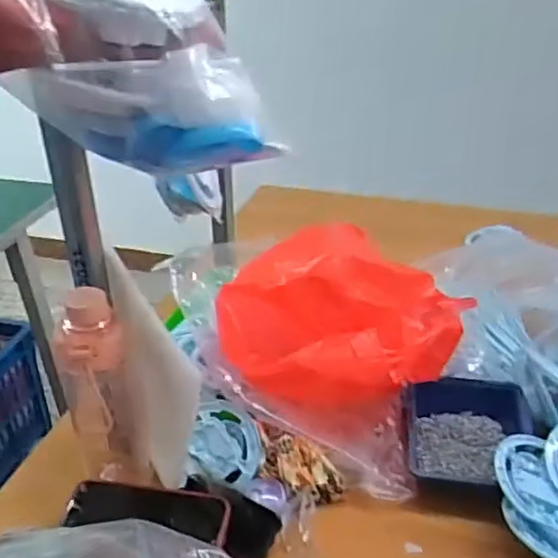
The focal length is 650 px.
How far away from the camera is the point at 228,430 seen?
2.190 feet

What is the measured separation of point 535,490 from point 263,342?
0.978ft

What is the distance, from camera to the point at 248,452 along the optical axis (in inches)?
25.79

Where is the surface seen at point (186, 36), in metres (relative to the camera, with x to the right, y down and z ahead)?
(-0.061, -0.149, 0.440)

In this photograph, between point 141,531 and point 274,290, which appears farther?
point 274,290

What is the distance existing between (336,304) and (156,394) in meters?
0.20

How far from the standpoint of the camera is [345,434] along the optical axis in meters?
0.70

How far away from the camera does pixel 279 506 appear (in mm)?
628

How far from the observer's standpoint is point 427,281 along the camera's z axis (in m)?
0.72

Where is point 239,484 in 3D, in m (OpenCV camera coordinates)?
(-0.041, 0.213, 0.642)

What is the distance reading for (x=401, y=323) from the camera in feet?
2.18

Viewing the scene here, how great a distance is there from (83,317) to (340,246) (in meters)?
0.29

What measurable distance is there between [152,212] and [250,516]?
517mm

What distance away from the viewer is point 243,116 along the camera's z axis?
1.583ft

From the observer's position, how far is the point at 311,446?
649 mm

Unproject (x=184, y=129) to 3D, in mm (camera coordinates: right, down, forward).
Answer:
(-68, -100, 474)

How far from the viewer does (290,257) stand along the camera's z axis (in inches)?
28.49

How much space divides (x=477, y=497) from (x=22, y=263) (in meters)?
1.01

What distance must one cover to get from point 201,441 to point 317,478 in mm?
129
